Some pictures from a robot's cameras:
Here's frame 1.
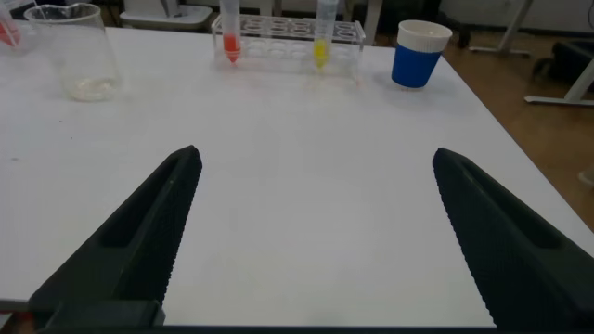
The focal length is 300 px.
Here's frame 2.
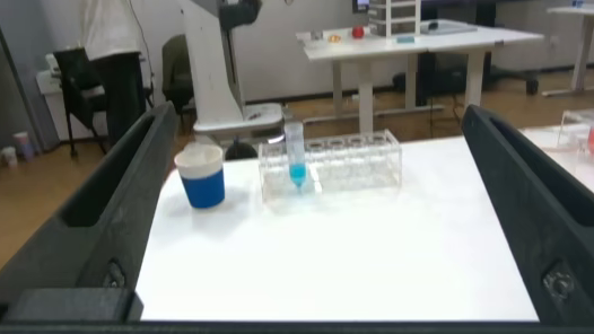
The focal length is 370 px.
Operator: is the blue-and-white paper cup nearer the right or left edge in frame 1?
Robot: right
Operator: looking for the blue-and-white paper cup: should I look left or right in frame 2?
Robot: left
